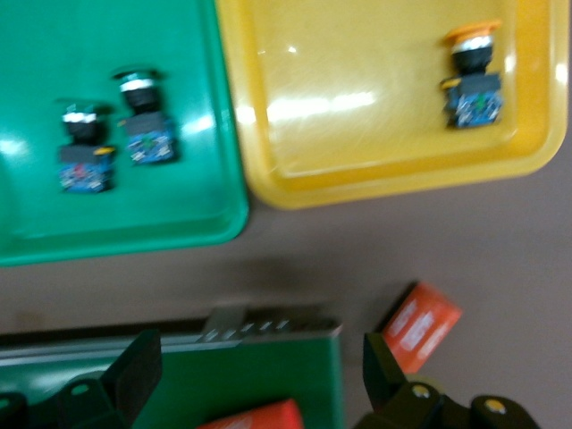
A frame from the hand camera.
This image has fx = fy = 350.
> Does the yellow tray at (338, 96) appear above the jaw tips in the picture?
yes
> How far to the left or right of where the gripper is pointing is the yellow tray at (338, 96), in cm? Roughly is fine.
6cm to the right
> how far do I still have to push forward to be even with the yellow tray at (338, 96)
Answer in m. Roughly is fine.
0.16m
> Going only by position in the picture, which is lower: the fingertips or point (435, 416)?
point (435, 416)
